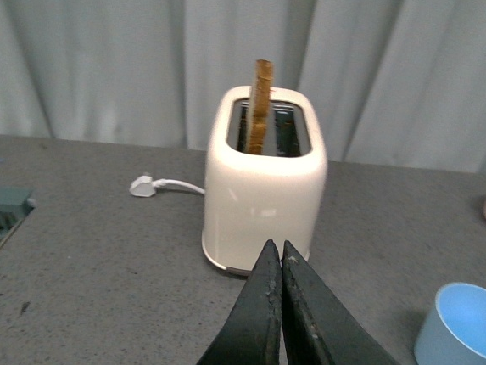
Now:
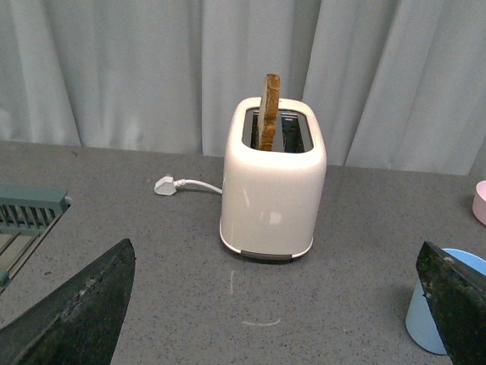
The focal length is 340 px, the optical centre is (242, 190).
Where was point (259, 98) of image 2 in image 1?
[248, 88]
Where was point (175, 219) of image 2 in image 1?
[153, 226]
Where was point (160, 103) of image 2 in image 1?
[139, 90]
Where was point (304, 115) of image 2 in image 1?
[301, 108]
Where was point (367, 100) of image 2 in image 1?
[371, 90]
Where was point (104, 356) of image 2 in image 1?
on the gripper
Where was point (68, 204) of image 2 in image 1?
[31, 208]
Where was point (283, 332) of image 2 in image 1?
out of view
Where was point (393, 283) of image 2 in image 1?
[399, 303]
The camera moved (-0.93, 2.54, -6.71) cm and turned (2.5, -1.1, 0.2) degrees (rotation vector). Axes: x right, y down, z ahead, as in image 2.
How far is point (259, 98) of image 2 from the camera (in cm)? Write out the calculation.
Same point in image 1: (248, 88)
Lens distortion: small
With the camera's turn undone = (248, 88) rotated by (-2.5, 1.1, -0.2) degrees = (254, 104)
Shift in y = 104 - 98 = 6 px, too small to triangulate
Depth by eye ≈ 55.0 cm
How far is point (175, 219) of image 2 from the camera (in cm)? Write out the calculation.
Same point in image 1: (153, 226)
Lens distortion: small
With the camera's turn undone = (153, 226) rotated by (-2.5, 1.1, -0.2) degrees = (160, 241)
Shift in y = 241 - 219 = 22 px
Pixels from centre = 241 - 190 = 51 px
Depth = (focal length * move down - pixels from centre * move ahead) / shift = (340 * 2.54 - 51 * (-6.71)) / 22 = (863.6 - (-342.21)) / 22 = 1205.81 / 22 = 54.8 cm
